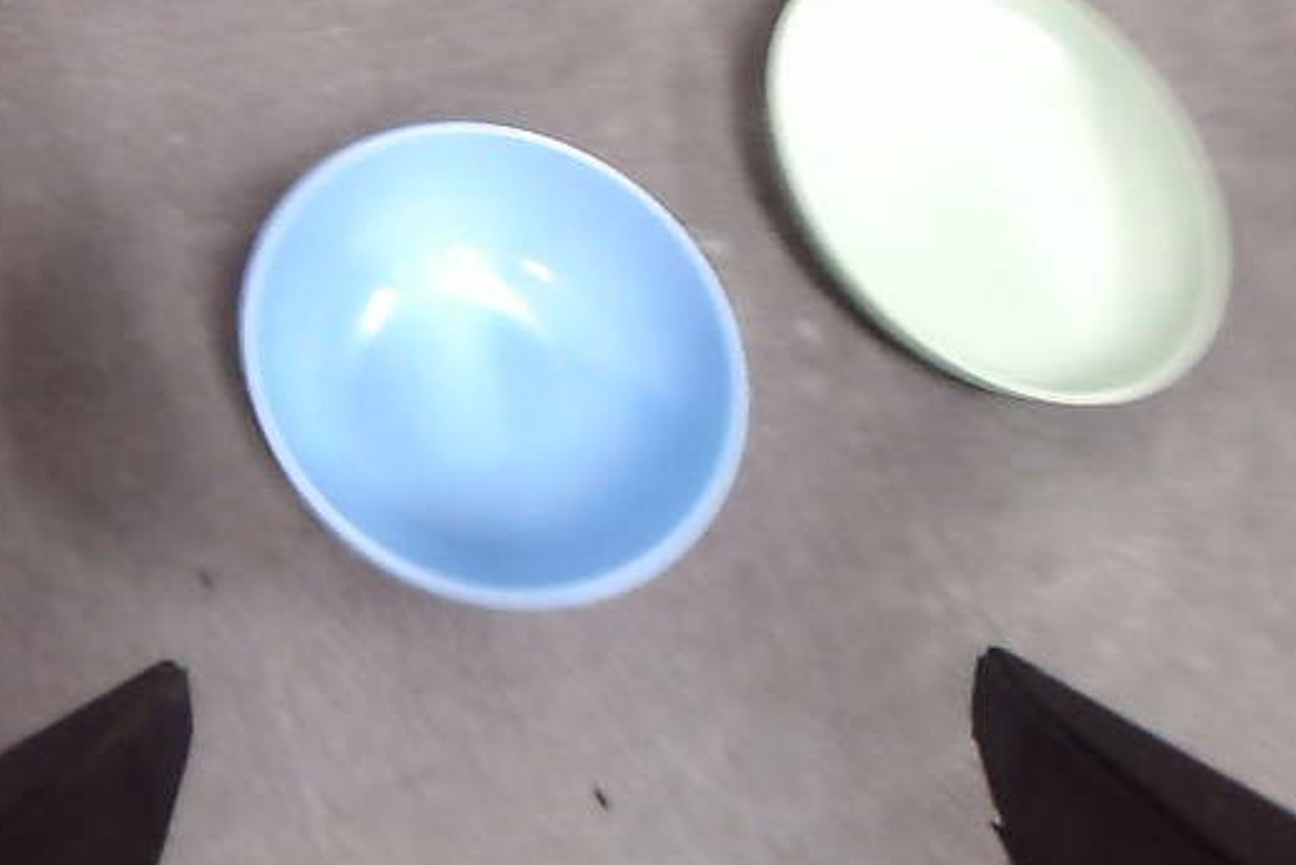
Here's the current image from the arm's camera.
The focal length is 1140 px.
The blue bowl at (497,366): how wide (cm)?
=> 13.9 centimeters
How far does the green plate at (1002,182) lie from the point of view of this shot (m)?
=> 0.466 meters
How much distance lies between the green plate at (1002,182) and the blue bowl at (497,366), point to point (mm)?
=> 241 millimeters
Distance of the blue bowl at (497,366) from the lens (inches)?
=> 13.7 inches
